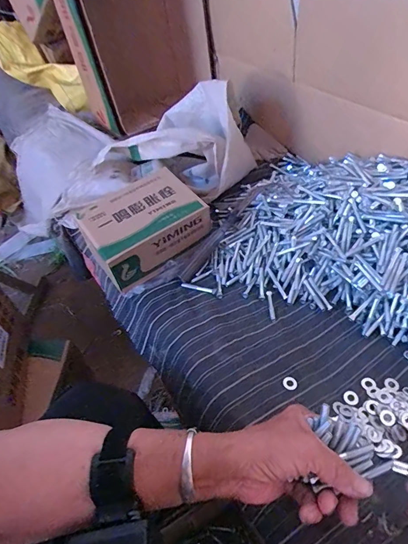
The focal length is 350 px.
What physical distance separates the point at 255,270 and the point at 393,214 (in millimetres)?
215

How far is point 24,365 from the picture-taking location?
2.416ft

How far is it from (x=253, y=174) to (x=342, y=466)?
0.611m

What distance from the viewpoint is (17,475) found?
0.914ft

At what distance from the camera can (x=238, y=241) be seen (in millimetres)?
592

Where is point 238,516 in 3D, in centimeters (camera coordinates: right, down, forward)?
(6.8, 48.5, 67.5)

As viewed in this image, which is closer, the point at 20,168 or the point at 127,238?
the point at 127,238

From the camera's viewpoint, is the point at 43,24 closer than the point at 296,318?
No

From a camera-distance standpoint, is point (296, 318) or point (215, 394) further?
point (296, 318)

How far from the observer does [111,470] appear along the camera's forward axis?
286 mm

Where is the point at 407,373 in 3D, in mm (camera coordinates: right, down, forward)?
(256, 127, 426)

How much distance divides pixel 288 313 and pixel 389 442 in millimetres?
200

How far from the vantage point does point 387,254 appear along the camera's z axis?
1.555 ft

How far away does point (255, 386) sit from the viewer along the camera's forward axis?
419mm

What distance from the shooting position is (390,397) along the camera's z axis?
39.8 cm

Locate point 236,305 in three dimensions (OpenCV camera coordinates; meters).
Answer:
(0.049, 0.050, 0.516)

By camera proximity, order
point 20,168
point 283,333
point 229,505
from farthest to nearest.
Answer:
point 20,168 > point 229,505 > point 283,333

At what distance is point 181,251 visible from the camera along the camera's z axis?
581mm

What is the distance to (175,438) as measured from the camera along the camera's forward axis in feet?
0.982

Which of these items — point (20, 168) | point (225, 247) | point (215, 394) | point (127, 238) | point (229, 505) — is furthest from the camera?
point (20, 168)

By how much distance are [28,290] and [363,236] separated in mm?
1007

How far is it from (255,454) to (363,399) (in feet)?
0.632

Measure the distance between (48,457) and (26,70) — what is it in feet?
4.072
